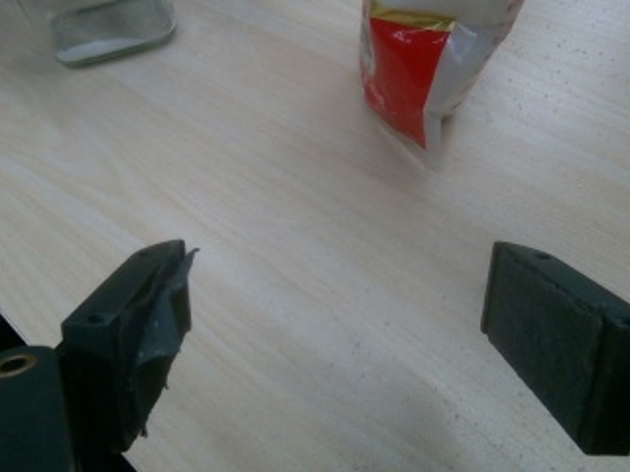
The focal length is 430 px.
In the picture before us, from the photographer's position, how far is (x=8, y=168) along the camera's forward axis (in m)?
0.19

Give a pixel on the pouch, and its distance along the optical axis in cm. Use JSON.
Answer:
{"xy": [422, 59], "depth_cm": 14.7}

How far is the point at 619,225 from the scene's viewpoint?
0.560 feet

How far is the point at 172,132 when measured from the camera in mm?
202

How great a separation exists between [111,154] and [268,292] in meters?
0.10

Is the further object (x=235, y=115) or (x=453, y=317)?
(x=235, y=115)

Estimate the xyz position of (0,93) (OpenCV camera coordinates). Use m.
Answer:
(-0.170, -0.077, 0.223)

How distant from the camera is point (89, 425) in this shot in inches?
2.52

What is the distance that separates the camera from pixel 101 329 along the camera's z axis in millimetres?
61

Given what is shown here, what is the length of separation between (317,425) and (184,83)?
18.0 cm

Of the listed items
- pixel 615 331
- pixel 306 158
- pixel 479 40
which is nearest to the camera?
pixel 615 331

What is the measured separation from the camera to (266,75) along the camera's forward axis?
8.86 inches

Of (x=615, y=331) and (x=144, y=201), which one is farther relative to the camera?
(x=144, y=201)

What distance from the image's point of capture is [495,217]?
0.17 metres

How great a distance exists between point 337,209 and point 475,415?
0.291 ft

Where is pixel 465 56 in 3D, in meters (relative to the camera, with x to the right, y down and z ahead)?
(0.049, -0.059, 0.142)

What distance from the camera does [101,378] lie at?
0.205ft

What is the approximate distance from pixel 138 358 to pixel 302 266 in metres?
0.10
